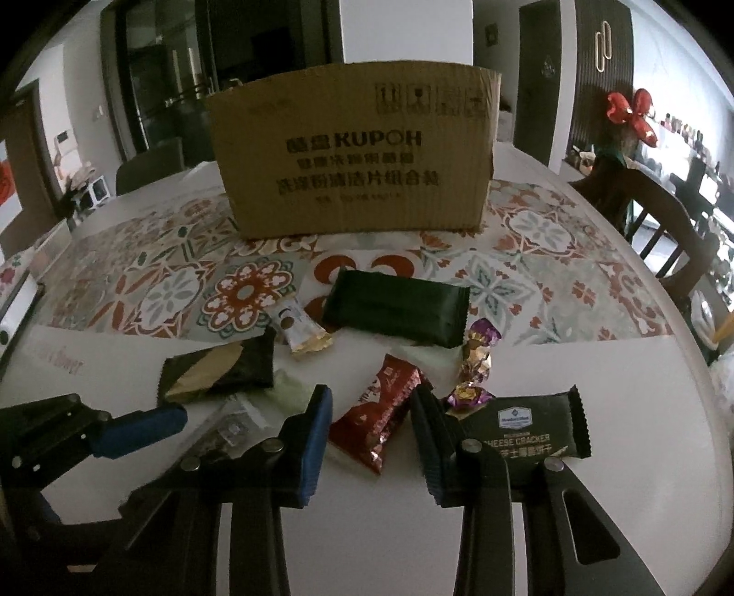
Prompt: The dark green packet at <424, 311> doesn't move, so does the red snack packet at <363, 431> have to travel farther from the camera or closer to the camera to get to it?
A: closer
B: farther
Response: B

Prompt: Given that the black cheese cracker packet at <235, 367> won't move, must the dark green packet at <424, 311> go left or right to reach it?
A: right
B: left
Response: B

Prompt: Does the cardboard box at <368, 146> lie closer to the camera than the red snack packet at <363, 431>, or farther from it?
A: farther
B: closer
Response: A

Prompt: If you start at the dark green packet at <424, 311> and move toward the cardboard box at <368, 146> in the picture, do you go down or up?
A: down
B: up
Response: B

